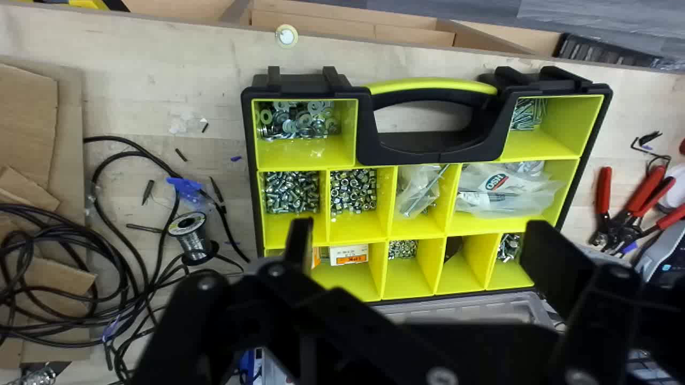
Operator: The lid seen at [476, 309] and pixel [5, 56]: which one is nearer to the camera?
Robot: Pixel [5, 56].
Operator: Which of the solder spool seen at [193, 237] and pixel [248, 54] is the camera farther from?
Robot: The solder spool seen at [193, 237].
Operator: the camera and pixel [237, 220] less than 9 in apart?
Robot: No.
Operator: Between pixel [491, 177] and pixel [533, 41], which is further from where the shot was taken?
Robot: Pixel [533, 41].
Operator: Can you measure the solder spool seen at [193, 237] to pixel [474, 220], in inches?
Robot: About 15.3 in.
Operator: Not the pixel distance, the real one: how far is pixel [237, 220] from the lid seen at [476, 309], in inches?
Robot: About 15.3 in.
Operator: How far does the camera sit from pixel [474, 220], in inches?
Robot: About 21.5 in.
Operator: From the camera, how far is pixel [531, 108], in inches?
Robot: About 21.6 in.
